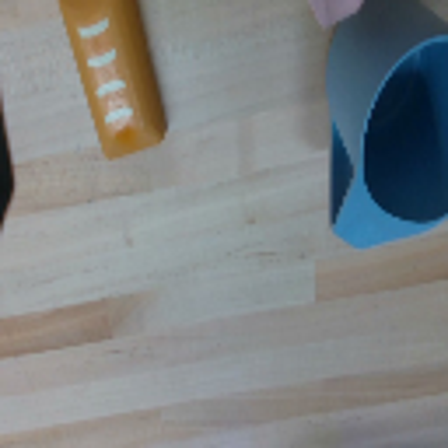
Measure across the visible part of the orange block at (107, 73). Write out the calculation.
Actual size ≈ 4.9 cm
Edges: (81, 81), (151, 61)
Size in the image = √((151 - 81)² + (81 - 61)²) = 73 px
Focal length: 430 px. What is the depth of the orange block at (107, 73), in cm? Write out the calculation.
Depth = focal length · actual size / size in the image = 430 · 4.9 / 73 = 28.9 cm
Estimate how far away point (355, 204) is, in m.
0.263
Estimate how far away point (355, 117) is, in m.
0.246
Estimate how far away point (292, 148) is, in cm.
34.1
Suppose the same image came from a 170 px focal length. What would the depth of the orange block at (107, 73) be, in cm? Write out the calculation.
Depth = focal length · actual size / size in the image = 170 · 4.9 / 73 = 11.4 cm
